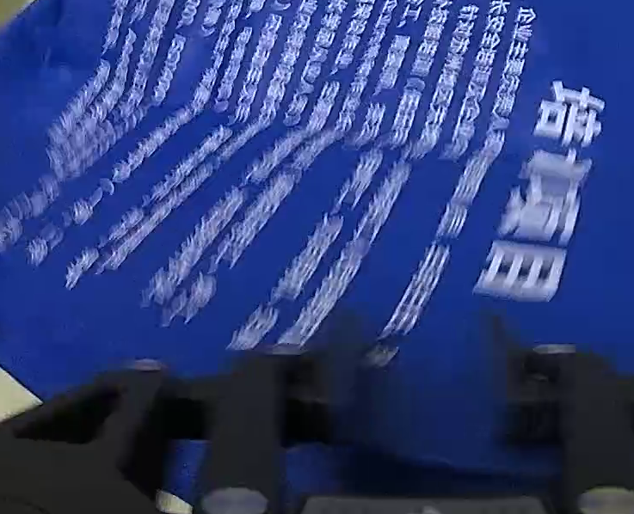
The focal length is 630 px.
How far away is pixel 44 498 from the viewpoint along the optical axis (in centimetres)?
5.9

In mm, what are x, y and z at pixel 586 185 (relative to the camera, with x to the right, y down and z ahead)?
(120, -31, 268)

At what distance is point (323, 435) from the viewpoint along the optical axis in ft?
0.298

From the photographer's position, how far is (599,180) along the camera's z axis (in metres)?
0.268

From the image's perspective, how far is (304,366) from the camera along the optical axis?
0.324 ft

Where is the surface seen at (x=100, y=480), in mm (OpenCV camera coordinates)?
(-24, 25, 64)

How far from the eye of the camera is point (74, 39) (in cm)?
36.0

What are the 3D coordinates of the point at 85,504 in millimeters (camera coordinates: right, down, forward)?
(-24, 26, 59)

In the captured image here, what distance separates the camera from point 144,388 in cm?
8.9

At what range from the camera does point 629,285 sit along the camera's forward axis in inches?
9.25

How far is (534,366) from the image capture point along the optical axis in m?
0.094

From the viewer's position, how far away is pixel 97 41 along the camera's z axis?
356mm
